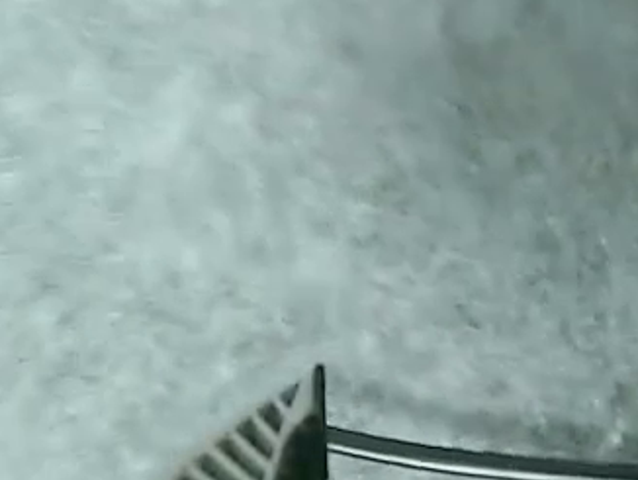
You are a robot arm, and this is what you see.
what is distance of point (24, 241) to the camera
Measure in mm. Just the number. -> 232
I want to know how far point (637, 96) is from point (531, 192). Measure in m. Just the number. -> 0.029
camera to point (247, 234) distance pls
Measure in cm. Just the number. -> 21.0
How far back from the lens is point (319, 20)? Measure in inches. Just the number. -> 8.0
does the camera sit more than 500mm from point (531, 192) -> No
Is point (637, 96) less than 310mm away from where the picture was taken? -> Yes
